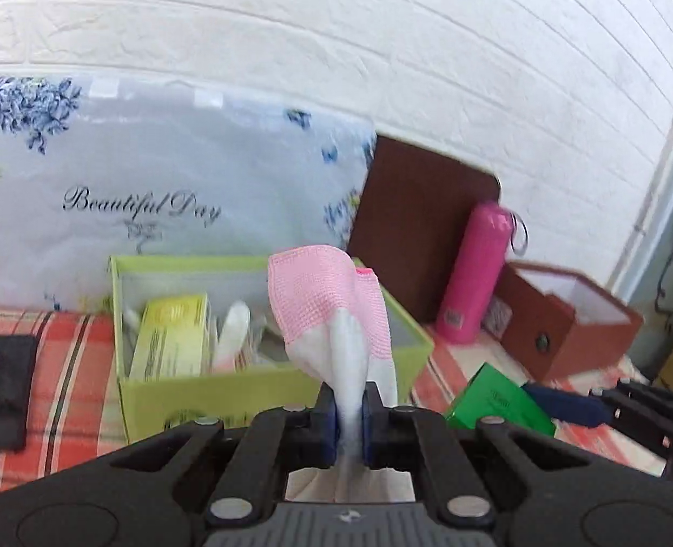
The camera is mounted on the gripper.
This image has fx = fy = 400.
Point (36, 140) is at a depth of 29.9 cm.
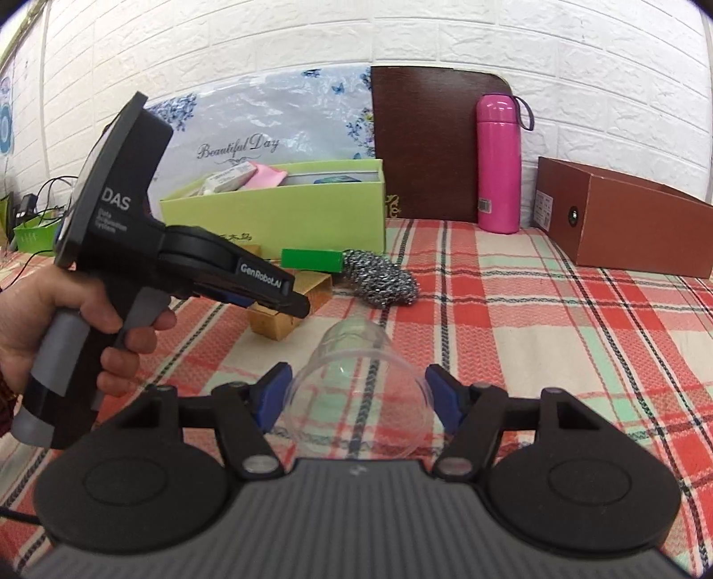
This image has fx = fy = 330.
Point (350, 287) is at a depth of 32.8 cm.
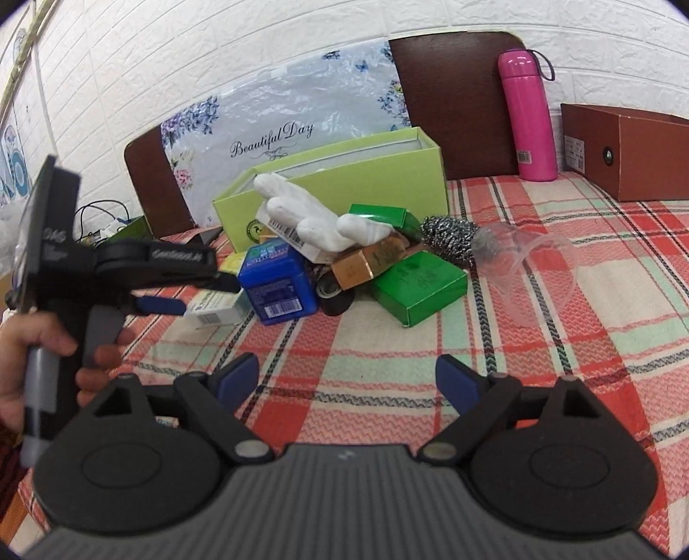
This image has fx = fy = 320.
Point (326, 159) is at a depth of 47.6 cm.
